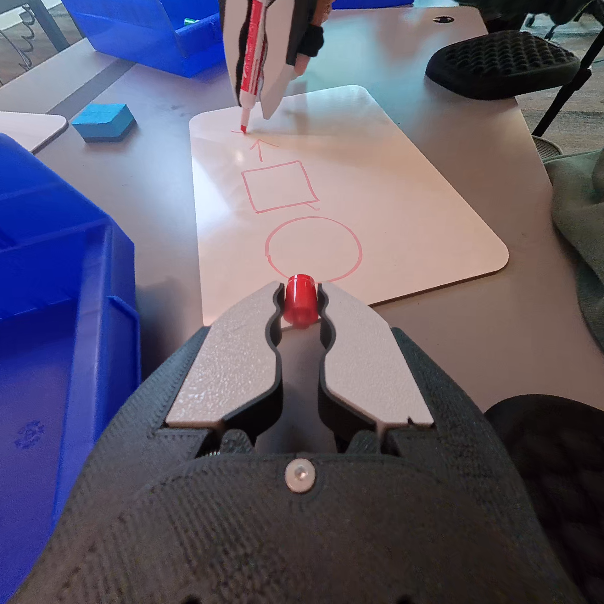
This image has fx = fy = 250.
Camera-to-spot at [250, 59] range?
(A) 46.4 centimeters (B) 24.8 centimeters
B
How far away does the spot at [342, 114] sit from the point where this was shot?
(A) 19.7 centimeters (B) 47.6 centimeters (C) 30.6 centimeters
C
Any idea how far the spot at [453, 78] is from the spot at [112, 167]?
(A) 72.4 centimeters (B) 41.7 centimeters (C) 125.9 centimeters
B
I'd like the distance from the camera to the spot at [112, 167].
(A) 27.9 centimeters (B) 51.1 centimeters
A
what is distance of the spot at [453, 78] to the camera
(A) 16.3 centimeters (B) 4.5 centimeters (C) 31.2 centimeters (D) 8.5 centimeters
C
I want to know how far the spot at [364, 275] is from the camera.
(A) 7.6 centimeters (B) 4.9 centimeters (C) 12.0 centimeters (D) 18.9 centimeters
D
Depth-wise, which is further back, the spot at [521, 211] or the spot at [495, 64]?
(A) the spot at [521, 211] (B) the spot at [495, 64]
B
